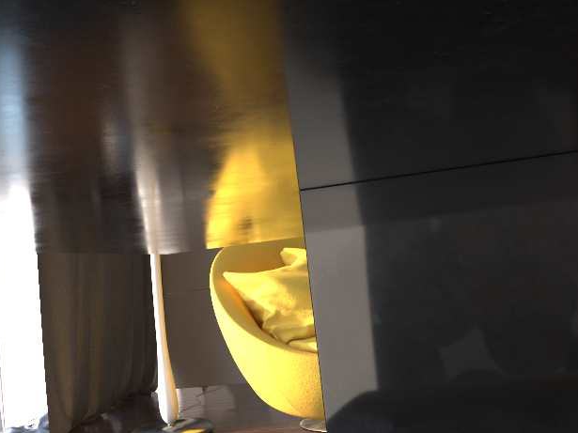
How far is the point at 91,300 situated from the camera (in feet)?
16.7

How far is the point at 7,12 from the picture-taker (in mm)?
186

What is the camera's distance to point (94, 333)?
5.09m

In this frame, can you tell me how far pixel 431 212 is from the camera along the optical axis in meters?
0.57

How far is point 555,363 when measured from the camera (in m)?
0.54

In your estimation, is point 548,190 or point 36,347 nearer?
point 548,190

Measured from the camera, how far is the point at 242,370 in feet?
11.8

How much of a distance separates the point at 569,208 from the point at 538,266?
1.7 inches

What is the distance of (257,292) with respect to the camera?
3.74 meters

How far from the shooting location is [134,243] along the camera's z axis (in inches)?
37.3

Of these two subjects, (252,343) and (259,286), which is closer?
(252,343)

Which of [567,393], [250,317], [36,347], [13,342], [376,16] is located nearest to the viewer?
[376,16]

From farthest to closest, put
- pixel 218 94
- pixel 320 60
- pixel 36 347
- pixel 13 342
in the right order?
pixel 36 347
pixel 13 342
pixel 218 94
pixel 320 60

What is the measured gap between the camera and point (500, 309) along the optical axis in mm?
555

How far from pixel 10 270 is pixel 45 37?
4802 millimetres

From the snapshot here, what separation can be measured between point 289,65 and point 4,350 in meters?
4.66

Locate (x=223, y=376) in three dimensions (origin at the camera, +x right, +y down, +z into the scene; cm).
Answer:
(-47, 115, 604)

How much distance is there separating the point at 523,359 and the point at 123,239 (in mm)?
457

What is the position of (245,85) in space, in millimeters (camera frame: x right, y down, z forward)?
(-14, -43, 272)

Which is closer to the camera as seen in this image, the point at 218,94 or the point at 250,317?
the point at 218,94

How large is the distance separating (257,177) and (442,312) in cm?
16

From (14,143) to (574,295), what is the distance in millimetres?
376

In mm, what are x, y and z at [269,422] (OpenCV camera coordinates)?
(-94, 1010, 4123)
